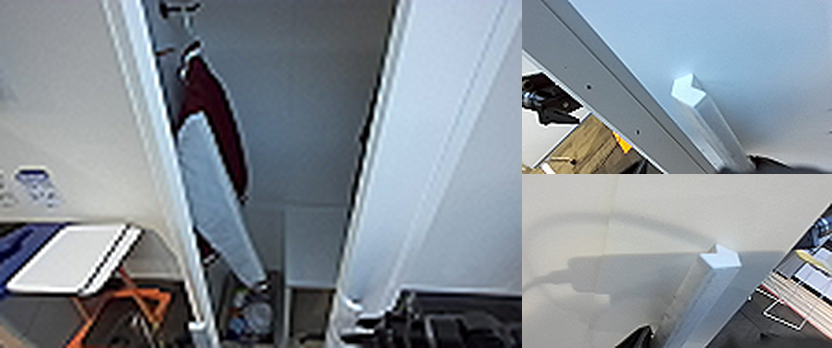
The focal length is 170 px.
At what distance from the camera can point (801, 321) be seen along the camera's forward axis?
2287 mm

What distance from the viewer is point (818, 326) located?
229.4 cm

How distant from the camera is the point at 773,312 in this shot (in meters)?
2.206

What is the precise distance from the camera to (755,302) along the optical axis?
2.208 m

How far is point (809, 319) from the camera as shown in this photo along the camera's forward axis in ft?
7.738

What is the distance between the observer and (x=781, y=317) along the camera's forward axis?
216.9 centimetres
